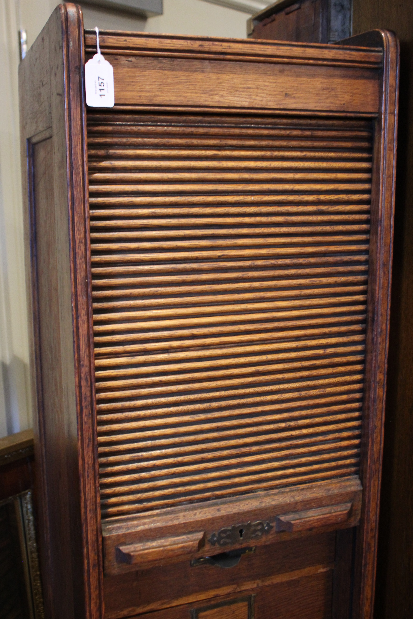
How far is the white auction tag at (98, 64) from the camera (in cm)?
78.5
